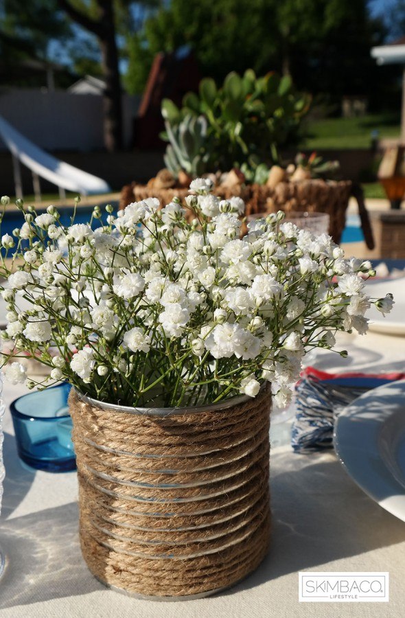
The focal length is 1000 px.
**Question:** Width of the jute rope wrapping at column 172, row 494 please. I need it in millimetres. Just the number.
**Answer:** 117

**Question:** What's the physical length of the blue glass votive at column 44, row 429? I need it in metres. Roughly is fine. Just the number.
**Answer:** 0.06

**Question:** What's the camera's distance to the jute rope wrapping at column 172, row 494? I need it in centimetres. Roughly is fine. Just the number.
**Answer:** 63

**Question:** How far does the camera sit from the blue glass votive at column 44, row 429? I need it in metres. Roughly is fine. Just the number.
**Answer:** 0.76

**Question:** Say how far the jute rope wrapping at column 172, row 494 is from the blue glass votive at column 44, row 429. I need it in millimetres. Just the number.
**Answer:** 166

